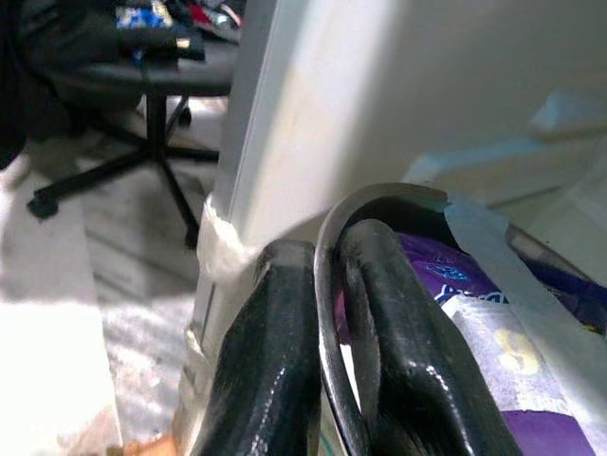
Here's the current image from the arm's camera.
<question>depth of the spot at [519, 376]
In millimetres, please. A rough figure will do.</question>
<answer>94mm</answer>
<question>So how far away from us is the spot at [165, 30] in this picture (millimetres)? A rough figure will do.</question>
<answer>611mm</answer>
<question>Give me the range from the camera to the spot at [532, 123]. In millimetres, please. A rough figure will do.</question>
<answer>207mm</answer>
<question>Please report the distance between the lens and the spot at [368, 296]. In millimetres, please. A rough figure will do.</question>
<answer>68mm</answer>
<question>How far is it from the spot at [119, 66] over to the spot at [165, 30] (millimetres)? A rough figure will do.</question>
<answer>95mm</answer>
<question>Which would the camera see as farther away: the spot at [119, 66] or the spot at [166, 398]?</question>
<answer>The spot at [166, 398]</answer>
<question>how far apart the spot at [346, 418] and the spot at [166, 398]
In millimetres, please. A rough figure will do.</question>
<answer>765mm</answer>
